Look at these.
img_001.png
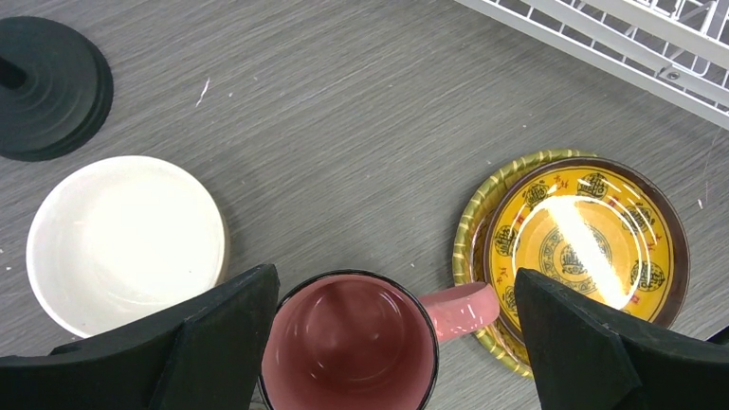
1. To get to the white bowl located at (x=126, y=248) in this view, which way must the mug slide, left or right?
left
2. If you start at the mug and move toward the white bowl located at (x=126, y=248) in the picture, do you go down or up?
up
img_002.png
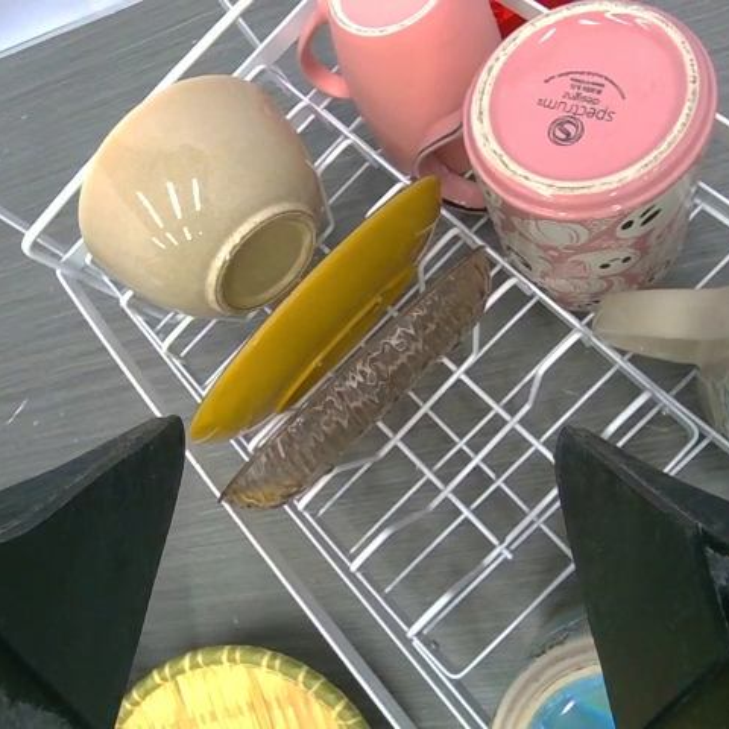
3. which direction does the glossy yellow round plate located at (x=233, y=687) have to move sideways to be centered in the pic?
right
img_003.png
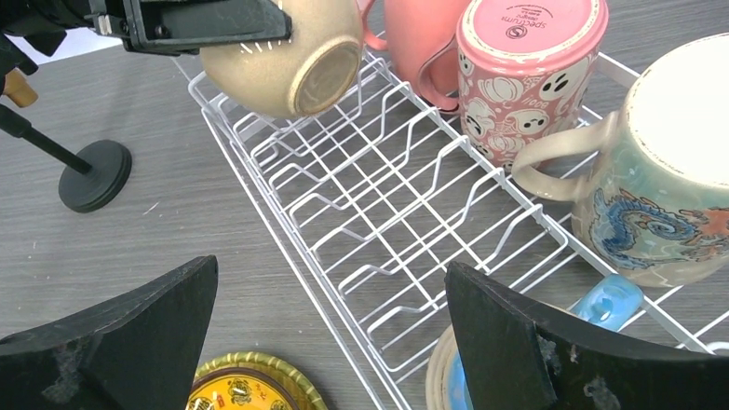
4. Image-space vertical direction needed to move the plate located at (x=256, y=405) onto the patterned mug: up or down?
up
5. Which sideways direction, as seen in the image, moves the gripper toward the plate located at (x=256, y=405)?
left
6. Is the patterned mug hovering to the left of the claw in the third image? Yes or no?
no
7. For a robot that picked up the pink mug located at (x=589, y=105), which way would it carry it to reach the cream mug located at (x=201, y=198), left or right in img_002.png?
left
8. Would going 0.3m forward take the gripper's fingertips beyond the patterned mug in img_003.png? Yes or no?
yes
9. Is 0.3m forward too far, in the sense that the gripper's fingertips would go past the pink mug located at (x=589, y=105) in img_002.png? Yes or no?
yes
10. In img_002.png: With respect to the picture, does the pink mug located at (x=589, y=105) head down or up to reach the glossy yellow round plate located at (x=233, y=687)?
down
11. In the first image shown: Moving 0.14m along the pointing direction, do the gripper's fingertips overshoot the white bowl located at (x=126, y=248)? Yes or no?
yes
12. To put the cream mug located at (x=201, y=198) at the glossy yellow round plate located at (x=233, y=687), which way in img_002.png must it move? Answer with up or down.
down
